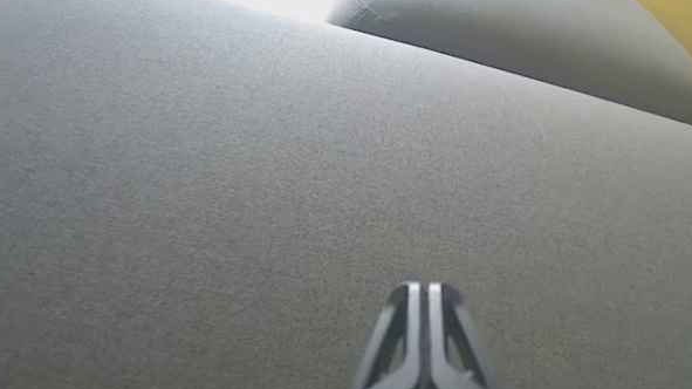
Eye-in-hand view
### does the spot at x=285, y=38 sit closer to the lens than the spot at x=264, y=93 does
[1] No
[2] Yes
1

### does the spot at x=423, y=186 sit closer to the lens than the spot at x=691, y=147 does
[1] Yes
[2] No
1

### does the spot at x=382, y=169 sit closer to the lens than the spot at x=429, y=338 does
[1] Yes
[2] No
2

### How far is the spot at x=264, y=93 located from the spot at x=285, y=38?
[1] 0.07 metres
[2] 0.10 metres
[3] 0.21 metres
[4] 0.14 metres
2

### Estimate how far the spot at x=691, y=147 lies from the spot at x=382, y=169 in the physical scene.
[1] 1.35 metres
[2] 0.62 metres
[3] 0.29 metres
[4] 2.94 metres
3

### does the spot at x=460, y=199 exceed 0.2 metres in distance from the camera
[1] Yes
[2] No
1

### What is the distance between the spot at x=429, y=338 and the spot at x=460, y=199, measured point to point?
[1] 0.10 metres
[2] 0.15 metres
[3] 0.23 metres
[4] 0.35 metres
3

